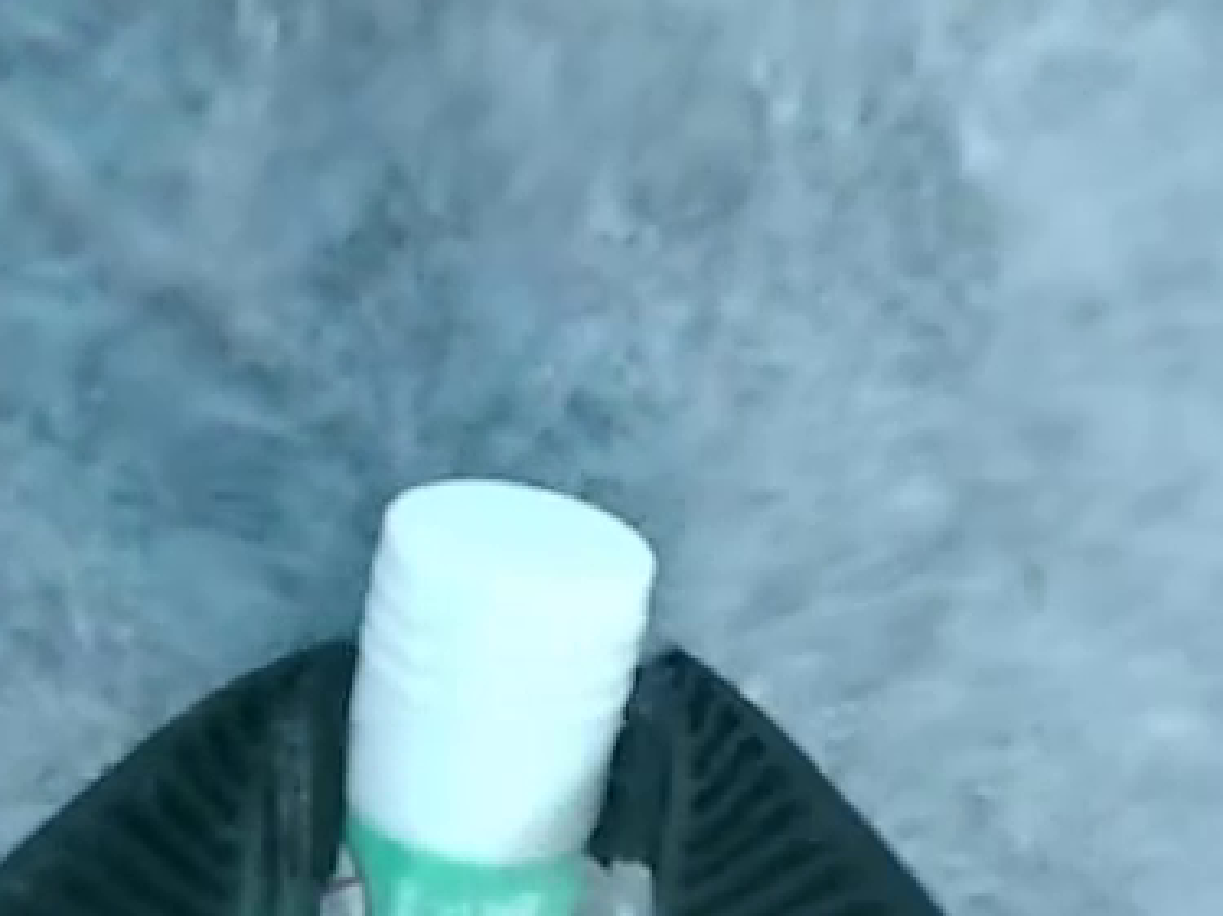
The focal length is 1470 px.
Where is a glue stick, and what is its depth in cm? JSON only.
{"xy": [510, 588], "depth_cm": 10.6}
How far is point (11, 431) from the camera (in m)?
0.131
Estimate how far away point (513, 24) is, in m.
0.117
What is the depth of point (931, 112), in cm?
11.8
